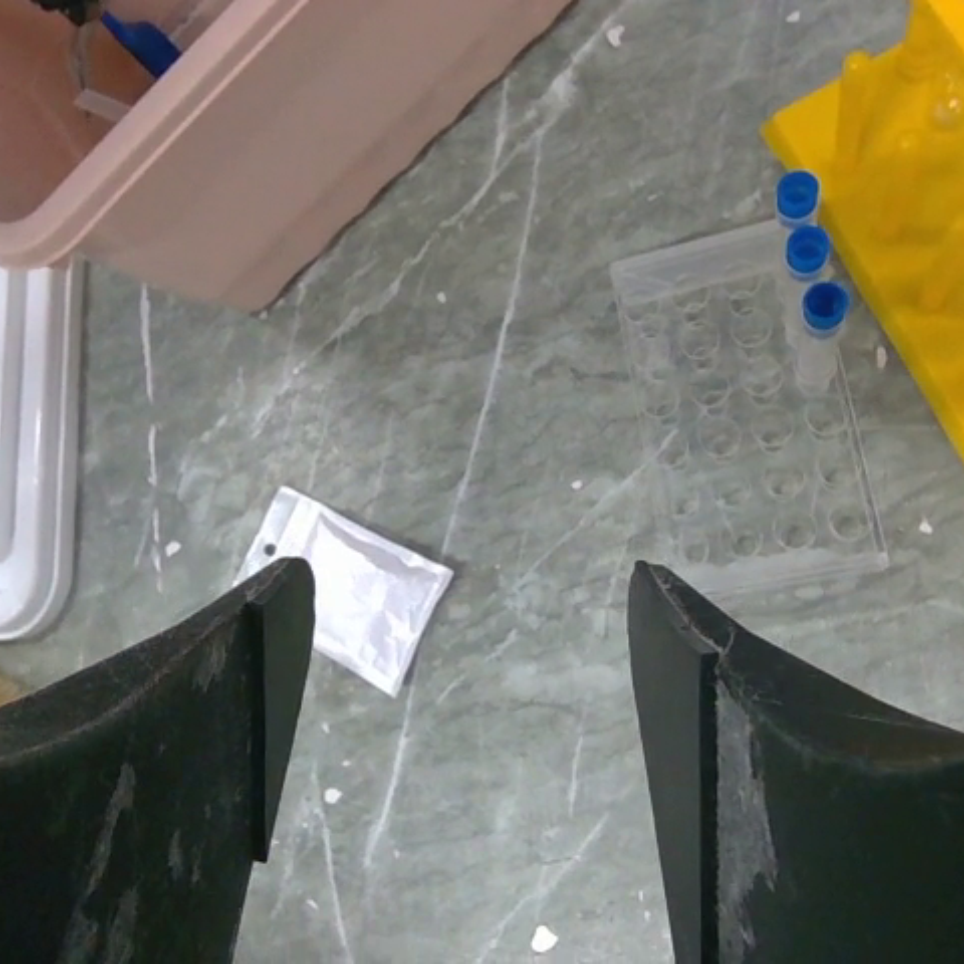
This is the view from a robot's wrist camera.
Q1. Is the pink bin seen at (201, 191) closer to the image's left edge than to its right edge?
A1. yes

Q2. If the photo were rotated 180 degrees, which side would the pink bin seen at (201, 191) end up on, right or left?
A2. right

